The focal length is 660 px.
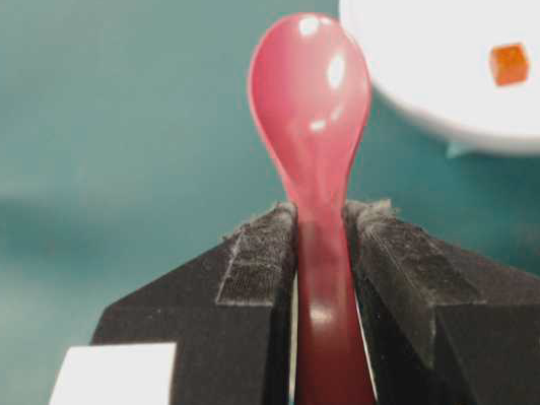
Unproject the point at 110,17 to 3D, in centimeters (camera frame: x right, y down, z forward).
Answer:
(-10.4, -12.1, 43.1)

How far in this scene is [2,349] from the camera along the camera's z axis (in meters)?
0.32

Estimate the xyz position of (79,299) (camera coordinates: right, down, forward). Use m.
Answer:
(-0.092, 0.047, 0.322)

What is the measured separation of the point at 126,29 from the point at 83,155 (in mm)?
98

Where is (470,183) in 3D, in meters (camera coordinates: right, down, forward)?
(0.093, -0.009, 0.305)

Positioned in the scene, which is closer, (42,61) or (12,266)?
(12,266)

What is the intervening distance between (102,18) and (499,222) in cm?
28.5

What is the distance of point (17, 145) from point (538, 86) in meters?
0.29

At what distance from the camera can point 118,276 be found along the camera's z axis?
324mm

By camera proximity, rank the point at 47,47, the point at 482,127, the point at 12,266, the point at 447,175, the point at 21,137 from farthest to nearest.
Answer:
the point at 47,47 → the point at 21,137 → the point at 12,266 → the point at 447,175 → the point at 482,127

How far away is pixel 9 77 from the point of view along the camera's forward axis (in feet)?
1.38

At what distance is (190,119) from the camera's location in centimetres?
36.8

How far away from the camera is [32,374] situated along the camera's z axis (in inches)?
12.04

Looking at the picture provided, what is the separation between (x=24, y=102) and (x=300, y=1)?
179 mm

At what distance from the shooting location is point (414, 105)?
9.83 inches

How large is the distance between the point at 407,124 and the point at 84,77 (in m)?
0.20

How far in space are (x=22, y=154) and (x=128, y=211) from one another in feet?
0.28

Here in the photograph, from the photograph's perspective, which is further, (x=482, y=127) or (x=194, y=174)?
(x=194, y=174)

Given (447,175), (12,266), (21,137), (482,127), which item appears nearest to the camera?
(482,127)

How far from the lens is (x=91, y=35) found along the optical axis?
1.399 feet

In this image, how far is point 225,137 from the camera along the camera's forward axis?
0.35 m

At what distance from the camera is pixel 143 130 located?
1.218 feet

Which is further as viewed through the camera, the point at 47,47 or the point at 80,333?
the point at 47,47
